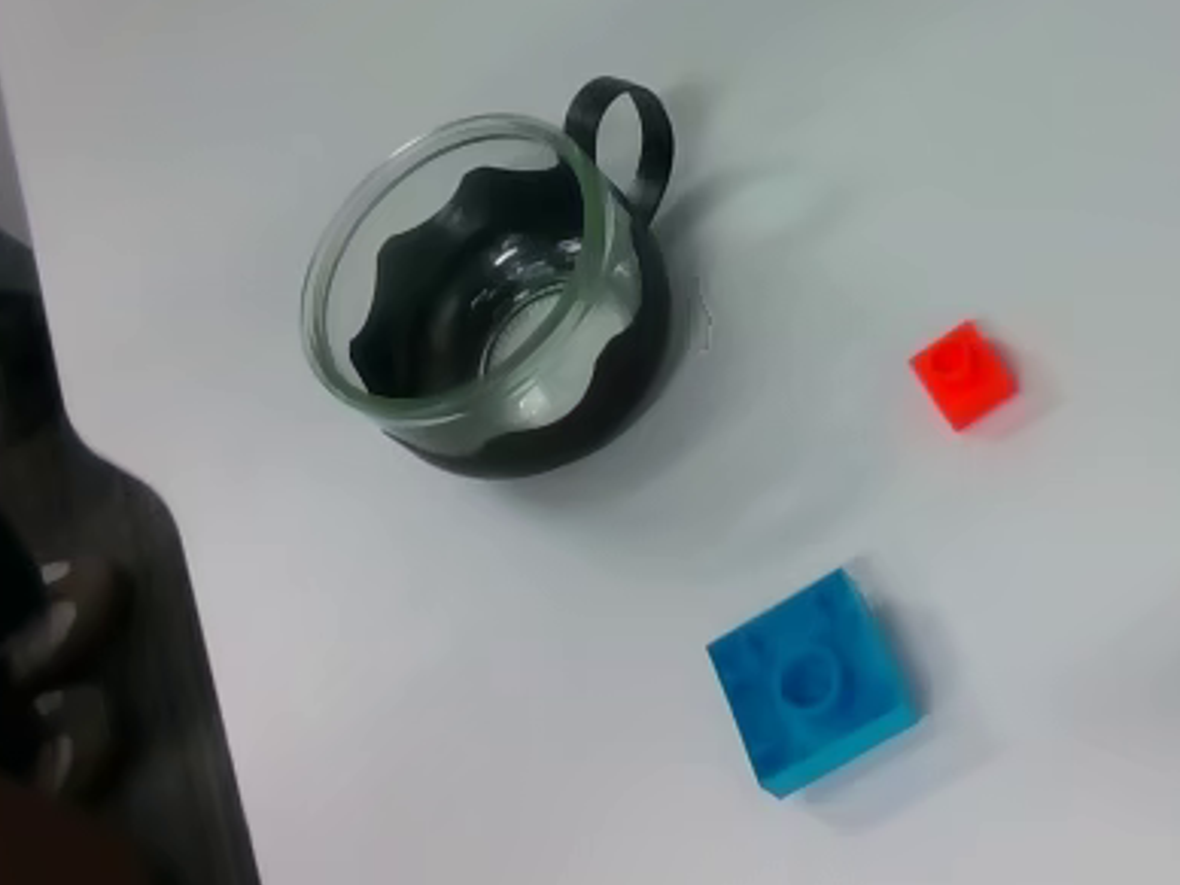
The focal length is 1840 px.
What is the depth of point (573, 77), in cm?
47.8
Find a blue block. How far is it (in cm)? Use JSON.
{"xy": [816, 688], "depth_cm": 34.8}
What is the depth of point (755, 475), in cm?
39.1
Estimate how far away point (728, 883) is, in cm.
34.7
